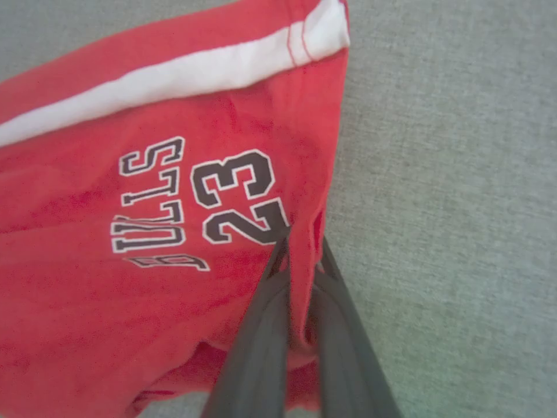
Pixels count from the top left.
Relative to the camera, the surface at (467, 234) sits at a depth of 11.2 centimetres.
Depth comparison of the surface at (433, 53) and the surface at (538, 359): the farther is the surface at (433, 53).
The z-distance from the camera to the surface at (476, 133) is 11.8 centimetres.
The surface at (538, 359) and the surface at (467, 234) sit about 5.3 centimetres from each other.
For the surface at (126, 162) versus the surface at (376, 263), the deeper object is the surface at (126, 162).
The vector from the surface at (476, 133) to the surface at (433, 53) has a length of 4.2 centimetres.
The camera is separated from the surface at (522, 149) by 11.4 centimetres.
